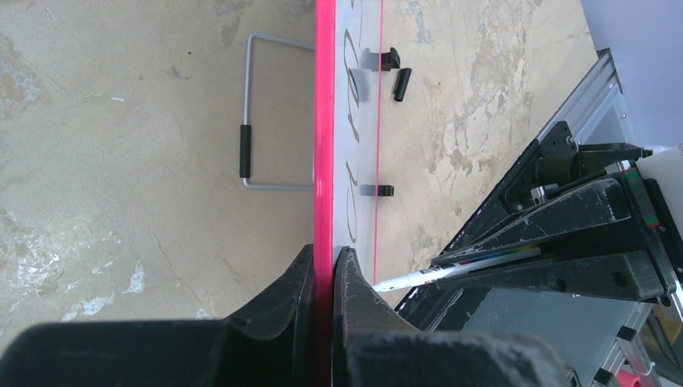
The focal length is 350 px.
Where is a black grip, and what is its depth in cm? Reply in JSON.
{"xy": [245, 128], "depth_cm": 34.4}
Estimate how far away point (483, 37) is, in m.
0.499
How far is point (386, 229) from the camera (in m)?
0.443
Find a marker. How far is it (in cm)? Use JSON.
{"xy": [428, 276], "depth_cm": 24.1}
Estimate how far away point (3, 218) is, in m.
0.263
